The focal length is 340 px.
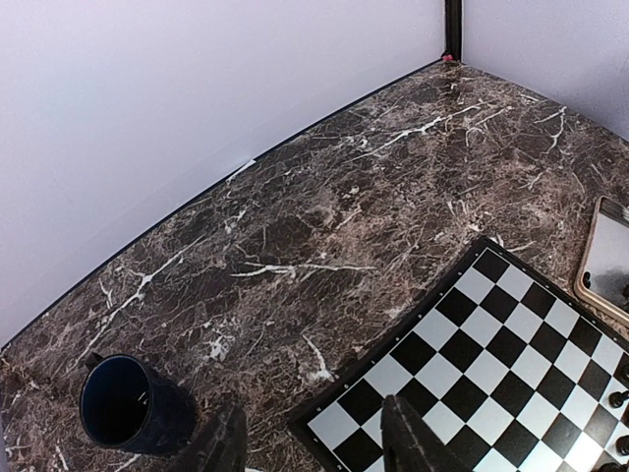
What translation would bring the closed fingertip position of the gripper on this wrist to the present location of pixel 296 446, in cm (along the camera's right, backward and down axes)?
(-1.2, -17.2, 13.5)

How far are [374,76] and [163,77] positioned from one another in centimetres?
40.9

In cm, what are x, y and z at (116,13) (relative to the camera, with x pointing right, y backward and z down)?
(-23.7, -31.0, -27.9)

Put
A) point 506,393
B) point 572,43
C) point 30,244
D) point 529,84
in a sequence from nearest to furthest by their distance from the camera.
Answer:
point 506,393 < point 30,244 < point 572,43 < point 529,84

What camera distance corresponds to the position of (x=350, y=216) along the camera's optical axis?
0.42 metres

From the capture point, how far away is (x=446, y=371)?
263 millimetres

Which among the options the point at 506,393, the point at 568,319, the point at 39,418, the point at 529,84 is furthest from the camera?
the point at 529,84

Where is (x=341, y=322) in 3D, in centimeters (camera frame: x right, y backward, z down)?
(3.6, -33.5, 8.6)

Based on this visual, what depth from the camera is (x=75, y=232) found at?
0.43 meters

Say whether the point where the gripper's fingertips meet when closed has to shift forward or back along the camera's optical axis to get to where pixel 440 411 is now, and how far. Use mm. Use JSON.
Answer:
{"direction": "forward", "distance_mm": 150}

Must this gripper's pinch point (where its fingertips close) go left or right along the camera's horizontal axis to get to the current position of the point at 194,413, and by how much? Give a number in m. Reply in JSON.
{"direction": "left", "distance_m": 0.117}

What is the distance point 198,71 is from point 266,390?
41.9cm

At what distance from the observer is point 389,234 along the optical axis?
1.276 feet

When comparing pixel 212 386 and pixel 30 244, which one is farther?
pixel 30 244

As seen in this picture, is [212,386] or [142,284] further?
[142,284]

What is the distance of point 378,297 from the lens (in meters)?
0.34

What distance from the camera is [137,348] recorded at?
1.191ft

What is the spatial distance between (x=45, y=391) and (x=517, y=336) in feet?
1.92

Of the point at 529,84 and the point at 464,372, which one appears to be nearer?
the point at 464,372

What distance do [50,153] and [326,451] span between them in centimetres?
47.7

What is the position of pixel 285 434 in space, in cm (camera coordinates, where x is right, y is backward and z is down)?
(-1.9, -27.4, 18.1)

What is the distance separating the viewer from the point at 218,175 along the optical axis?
540 millimetres

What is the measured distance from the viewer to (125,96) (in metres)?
0.38

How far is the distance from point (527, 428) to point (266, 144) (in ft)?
1.77

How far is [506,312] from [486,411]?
0.322 feet

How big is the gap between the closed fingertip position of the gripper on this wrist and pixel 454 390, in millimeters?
215

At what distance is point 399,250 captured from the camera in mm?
373
